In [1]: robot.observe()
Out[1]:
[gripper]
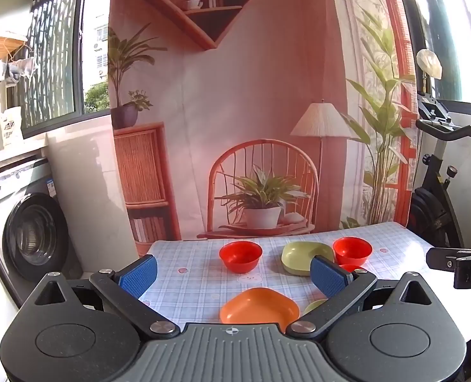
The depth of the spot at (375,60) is 0.715 meters.
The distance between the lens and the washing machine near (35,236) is 1.030 meters.
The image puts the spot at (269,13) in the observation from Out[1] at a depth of 0.661 meters.
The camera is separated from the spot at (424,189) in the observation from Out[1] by 0.906 meters.
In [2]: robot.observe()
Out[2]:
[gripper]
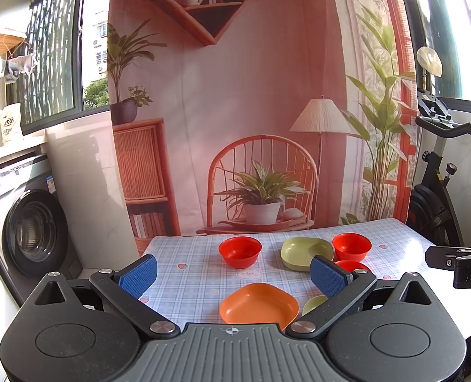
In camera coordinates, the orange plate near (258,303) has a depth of 0.487 meters.
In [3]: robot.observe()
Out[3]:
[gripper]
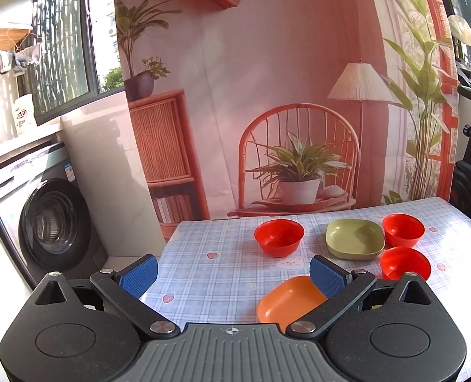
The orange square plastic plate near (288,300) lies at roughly 0.407 meters from the camera.
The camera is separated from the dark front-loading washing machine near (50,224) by 1.051 meters.
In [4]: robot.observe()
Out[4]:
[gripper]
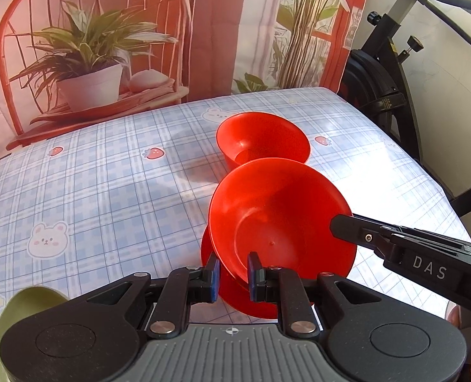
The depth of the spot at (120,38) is 0.350 meters.
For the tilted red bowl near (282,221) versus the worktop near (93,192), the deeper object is the worktop.
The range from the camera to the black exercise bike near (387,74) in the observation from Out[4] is 0.599 meters.
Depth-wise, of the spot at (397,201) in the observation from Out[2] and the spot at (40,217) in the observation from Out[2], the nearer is the spot at (397,201) in the observation from Out[2].
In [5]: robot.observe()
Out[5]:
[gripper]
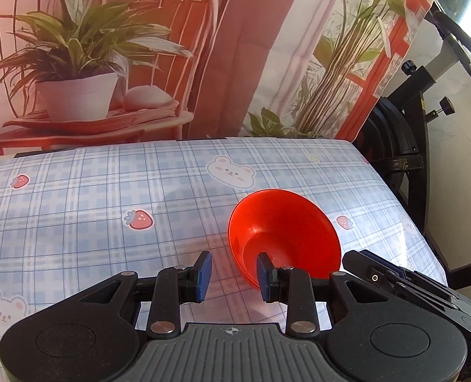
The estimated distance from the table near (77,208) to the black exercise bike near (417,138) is 0.820 meters.
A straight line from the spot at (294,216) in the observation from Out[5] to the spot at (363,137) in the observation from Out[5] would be 0.644 meters long.
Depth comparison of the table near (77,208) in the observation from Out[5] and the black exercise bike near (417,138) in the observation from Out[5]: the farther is the black exercise bike.
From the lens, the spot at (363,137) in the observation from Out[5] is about 0.731 meters away.
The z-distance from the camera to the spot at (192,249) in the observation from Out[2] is 0.731 meters.
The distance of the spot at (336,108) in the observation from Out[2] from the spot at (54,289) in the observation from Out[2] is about 0.898 meters.
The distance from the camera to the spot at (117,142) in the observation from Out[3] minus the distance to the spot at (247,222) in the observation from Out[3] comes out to 0.448 meters.
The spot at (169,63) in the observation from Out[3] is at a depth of 0.639 meters.
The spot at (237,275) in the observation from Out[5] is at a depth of 0.231 meters.
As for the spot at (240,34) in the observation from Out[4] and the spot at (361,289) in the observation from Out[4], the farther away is the spot at (240,34) in the observation from Out[4].
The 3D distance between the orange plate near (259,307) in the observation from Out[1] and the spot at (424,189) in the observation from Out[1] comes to 1.012 meters.
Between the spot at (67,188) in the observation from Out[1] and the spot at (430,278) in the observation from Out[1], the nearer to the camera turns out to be the spot at (430,278) in the observation from Out[1].
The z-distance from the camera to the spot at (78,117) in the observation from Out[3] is 1.099 meters.
